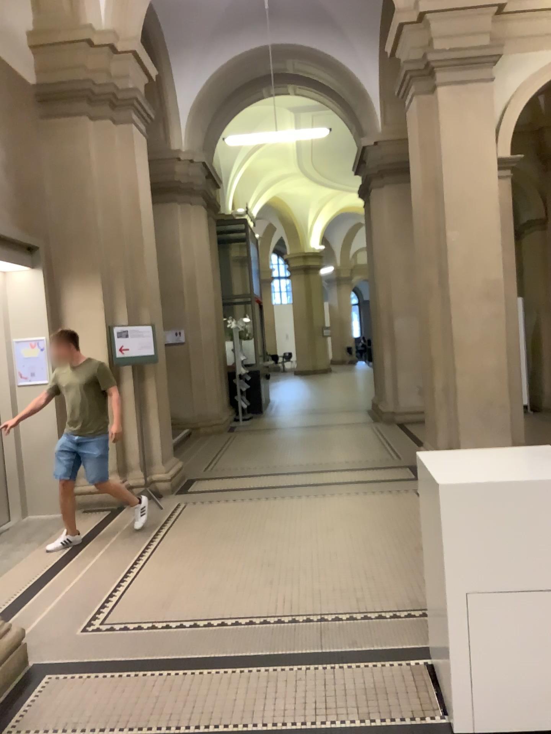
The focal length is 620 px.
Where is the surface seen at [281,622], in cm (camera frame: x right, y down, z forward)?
(3, 142, 338)

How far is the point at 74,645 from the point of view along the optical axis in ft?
10.8

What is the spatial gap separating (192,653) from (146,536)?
1.98 metres

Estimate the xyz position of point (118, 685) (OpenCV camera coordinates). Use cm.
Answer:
(-74, 150, 288)

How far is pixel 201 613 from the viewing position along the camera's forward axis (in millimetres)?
3562

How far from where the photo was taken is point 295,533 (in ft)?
15.8

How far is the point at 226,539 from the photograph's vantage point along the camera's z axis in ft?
15.7

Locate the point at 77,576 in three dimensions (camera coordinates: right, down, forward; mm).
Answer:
(-1373, 1459, 4242)

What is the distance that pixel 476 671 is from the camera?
232cm

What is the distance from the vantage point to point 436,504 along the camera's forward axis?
7.70 feet

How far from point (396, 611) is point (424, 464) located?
4.08 ft

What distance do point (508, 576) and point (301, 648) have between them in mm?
1254

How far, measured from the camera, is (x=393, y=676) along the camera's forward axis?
2.77m

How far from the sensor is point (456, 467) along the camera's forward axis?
8.03 feet

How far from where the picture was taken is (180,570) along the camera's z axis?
167 inches
